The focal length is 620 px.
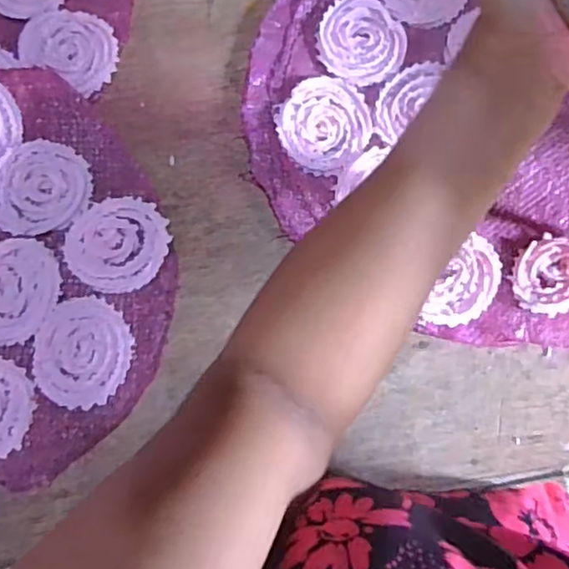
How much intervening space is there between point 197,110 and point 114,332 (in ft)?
0.60

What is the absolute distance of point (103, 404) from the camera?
1.495 feet

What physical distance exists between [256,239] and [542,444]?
0.26 metres

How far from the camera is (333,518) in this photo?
289 millimetres

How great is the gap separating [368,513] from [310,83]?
0.32 m

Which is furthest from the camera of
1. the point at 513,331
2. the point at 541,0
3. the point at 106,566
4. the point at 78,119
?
the point at 78,119

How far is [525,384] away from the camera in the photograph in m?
0.45

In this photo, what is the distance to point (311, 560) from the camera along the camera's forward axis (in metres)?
0.26

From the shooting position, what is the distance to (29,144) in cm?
48.0

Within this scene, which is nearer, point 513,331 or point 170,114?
point 513,331

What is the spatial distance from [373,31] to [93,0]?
230mm

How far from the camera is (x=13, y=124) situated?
0.48 meters

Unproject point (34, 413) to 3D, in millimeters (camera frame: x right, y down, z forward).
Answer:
(-177, 90, 458)

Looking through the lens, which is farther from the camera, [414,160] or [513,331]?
[513,331]

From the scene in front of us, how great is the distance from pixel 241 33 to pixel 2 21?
7.63 inches

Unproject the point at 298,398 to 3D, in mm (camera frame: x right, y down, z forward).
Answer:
(8, 56, 310)

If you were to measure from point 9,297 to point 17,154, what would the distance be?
10.9 cm

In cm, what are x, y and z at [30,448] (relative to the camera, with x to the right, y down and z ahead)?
(-17.8, 11.4, 45.5)

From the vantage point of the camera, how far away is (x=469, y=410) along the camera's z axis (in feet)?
1.47

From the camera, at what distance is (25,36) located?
1.634 feet

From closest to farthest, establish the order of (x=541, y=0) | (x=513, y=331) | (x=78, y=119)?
(x=541, y=0) → (x=513, y=331) → (x=78, y=119)

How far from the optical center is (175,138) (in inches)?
19.21
